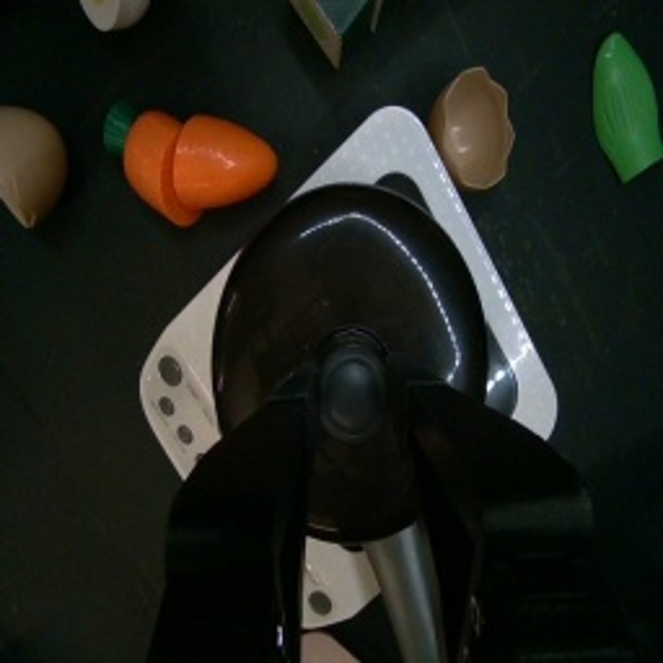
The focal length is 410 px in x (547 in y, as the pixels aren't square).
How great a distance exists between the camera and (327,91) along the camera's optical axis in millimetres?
219

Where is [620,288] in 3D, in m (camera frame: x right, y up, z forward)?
(0.164, 0.018, 0.231)

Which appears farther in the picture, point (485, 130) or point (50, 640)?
point (50, 640)

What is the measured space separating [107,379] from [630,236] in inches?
12.22

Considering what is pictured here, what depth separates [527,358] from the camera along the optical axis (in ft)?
0.631

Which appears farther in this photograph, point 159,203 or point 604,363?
point 604,363

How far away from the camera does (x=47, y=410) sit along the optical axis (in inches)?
9.68

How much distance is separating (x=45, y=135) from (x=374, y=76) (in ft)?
0.563

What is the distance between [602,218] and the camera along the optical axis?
22.6cm

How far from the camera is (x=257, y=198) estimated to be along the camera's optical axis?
226mm

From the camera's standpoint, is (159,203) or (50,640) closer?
(159,203)

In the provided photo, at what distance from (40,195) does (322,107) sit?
0.491 ft

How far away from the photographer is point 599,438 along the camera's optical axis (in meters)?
0.241

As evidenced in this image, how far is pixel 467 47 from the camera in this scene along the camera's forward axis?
21.5 centimetres

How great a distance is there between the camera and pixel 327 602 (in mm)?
228

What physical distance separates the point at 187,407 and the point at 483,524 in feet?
0.592

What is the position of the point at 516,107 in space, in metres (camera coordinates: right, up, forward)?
(0.099, 0.090, 0.219)

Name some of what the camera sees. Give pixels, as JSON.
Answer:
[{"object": "black knob", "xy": [356, 389]}]
